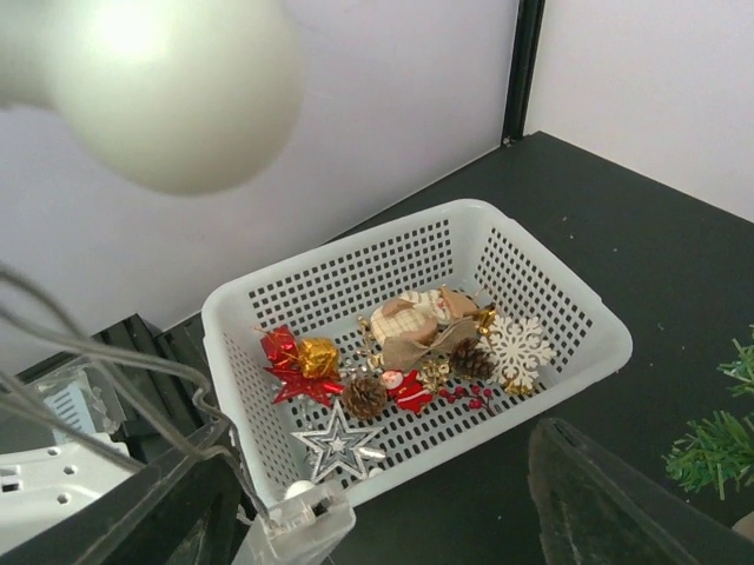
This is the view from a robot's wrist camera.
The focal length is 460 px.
Which way should the camera turn, left or right, for the snowflake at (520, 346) to still be visible after whatever is at the centre of the current view has left the frame? Answer: right
If this photo were rotated 90 degrees clockwise, would the silver star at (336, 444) be above or below the snowflake? Answer: above
After a horizontal flip of this photo, the silver star would be on which side of the gripper: left or right? Answer: right
